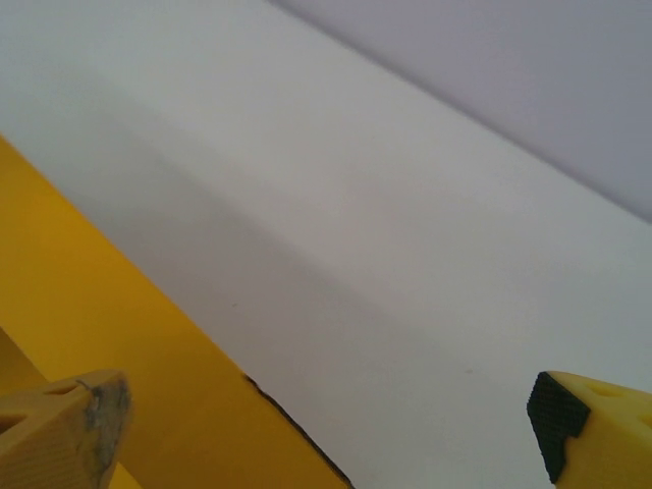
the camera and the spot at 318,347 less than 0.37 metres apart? yep
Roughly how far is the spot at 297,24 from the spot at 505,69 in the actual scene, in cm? 23.0 centimetres
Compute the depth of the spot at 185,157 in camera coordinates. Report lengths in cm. 32.3 centimetres
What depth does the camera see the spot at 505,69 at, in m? 0.399 metres
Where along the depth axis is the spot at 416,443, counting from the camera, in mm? 257 millimetres
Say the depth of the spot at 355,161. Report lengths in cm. 36.6 centimetres
